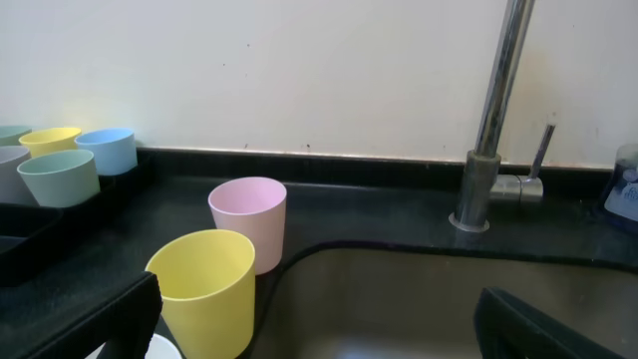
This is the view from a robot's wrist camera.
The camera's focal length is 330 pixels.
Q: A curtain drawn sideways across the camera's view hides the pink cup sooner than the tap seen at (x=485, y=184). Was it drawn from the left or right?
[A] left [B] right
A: [A] left
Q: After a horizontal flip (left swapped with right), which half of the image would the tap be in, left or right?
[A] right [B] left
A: [B] left
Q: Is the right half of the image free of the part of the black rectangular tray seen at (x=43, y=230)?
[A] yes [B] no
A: [A] yes
